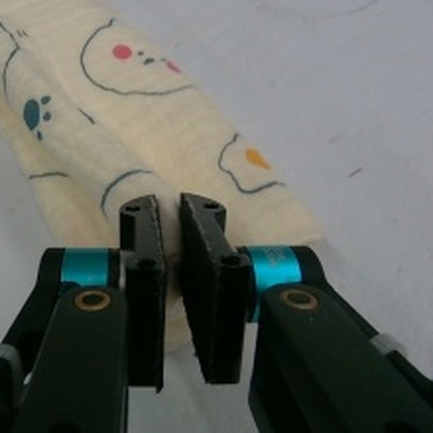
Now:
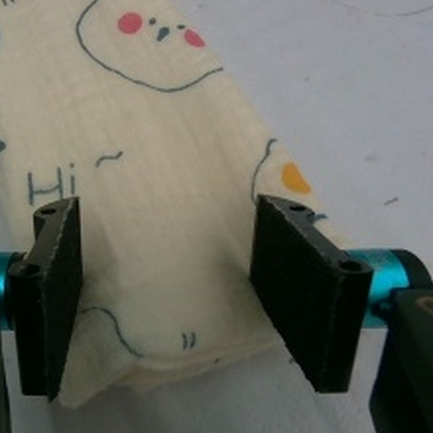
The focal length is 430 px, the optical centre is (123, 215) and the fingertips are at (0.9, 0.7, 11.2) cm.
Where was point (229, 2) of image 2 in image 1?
[199, 36]
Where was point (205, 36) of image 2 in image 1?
[181, 67]
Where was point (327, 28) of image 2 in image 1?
[286, 38]
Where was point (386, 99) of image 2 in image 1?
[344, 86]
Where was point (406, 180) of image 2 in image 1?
[367, 151]
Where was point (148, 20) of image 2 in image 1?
[137, 52]
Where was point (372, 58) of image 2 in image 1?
[329, 54]
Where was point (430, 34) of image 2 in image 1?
[379, 23]
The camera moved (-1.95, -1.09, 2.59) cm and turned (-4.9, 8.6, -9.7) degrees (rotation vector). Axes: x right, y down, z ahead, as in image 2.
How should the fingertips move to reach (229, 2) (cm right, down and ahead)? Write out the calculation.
In image 1: (199, 36)
Lens distortion: small
Without the rotation = (199, 36) rotated by (4.9, -8.6, 9.7) degrees = (168, 6)
Parallax in x = 168 - 229 = -61 px
Pixels from centre = 168 - 123 = 45 px
Depth = (focal length · move right - pixels from centre · move ahead) / parallax = (430 · (-1.95) - 45 · 2.59) / (-61) = (-838.5 - 116.55) / (-61) = -955.05 / (-61) = 15.7 cm
Right of the camera = (x - centre x) · depth / focal length = (229 - 123) · 15.7 / 430 = 3.9 cm
Down from the camera = (y - centre y) · depth / focal length = (2 - 215) · 15.7 / 430 = -7.8 cm
Offset = (right, down, depth) - fingertips = (3.9, -7.8, 15.7) - (0.9, 0.7, 11.2) = (3.0, -8.5, 4.5) cm
Between the fingers? no
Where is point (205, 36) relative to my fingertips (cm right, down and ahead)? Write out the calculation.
In image 1: (181, 67)
Lens distortion: small
Without the rotation = (181, 67) rotated by (4.9, -8.6, 9.7) degrees = (145, 34)
Parallax in x = 145 - 205 = -60 px
Pixels from centre = 145 - 123 = 22 px
Depth = (focal length · move right - pixels from centre · move ahead) / parallax = (430 · (-1.95) - 22 · 2.59) / (-60) = (-838.5 - 56.98) / (-60) = -895.48 / (-60) = 14.9 cm
Right of the camera = (x - centre x) · depth / focal length = (205 - 123) · 14.9 / 430 = 2.8 cm
Down from the camera = (y - centre y) · depth / focal length = (36 - 215) · 14.9 / 430 = -6.2 cm
Offset = (right, down, depth) - fingertips = (2.8, -6.2, 14.9) - (0.9, 0.7, 11.2) = (1.9, -6.9, 3.7) cm
Between the fingers? no
